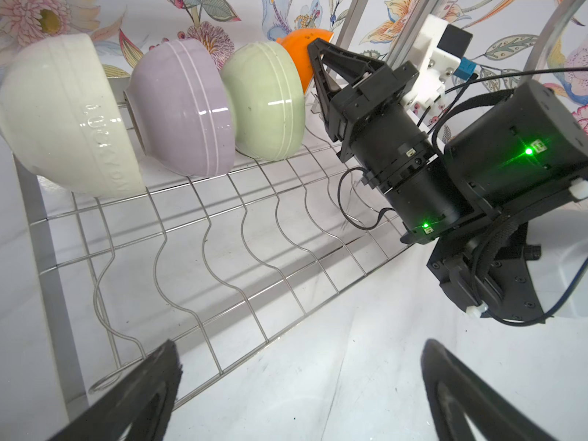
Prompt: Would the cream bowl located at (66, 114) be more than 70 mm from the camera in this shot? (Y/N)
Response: Y.

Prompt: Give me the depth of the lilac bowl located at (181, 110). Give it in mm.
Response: 188 mm.

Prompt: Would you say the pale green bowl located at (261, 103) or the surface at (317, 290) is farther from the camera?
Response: The surface at (317, 290).

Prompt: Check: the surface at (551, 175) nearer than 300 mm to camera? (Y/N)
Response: Y.

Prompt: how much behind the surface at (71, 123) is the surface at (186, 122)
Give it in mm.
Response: 36 mm.

